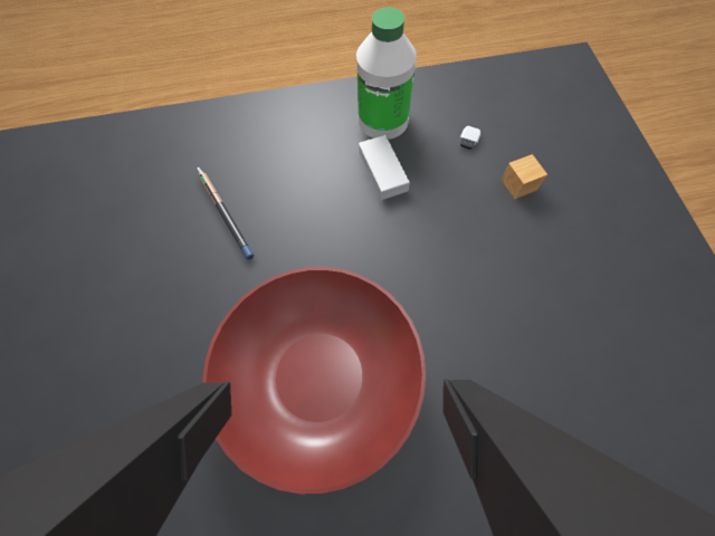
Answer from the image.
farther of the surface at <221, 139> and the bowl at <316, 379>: The surface at <221, 139>
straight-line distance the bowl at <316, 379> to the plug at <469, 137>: 31.4 centimeters
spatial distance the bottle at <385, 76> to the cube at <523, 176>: 17.1 centimeters
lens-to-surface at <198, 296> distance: 40.8 centimeters
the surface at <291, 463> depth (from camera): 32.5 centimeters
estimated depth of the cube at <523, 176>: 42.4 centimeters
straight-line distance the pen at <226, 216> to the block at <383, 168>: 17.4 centimeters
